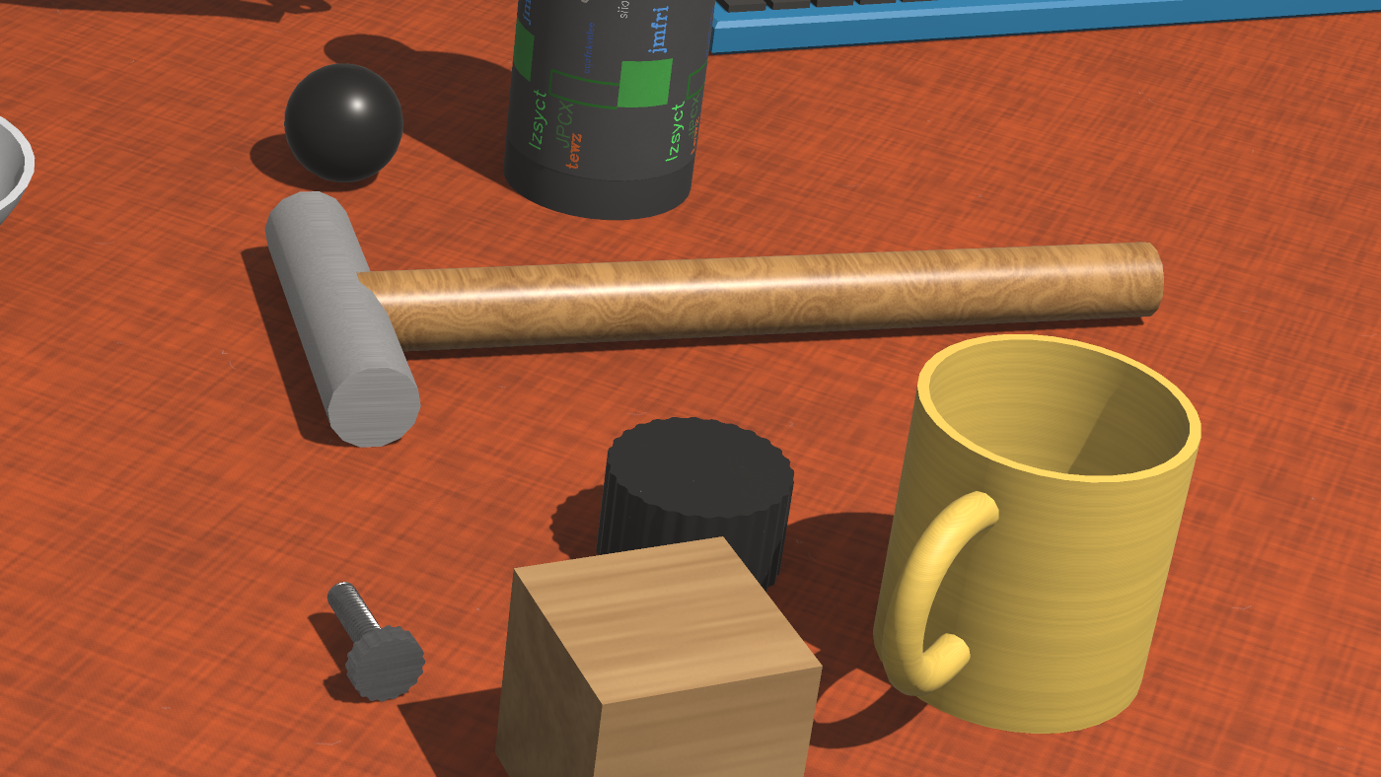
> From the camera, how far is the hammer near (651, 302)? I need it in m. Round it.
About 0.86 meters.
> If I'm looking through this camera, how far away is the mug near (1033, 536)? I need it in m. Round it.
The mug near (1033, 536) sits about 0.69 meters away.
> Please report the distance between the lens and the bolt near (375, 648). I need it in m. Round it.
Roughly 0.69 meters.
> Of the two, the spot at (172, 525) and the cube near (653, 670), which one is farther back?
Probably the spot at (172, 525).
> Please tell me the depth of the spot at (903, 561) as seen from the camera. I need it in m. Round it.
0.72 meters or so.
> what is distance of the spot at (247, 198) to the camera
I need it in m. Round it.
The spot at (247, 198) sits about 0.93 meters away.
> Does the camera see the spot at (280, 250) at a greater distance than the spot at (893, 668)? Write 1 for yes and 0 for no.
1
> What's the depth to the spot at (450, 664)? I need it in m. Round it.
Depth: 0.72 meters.
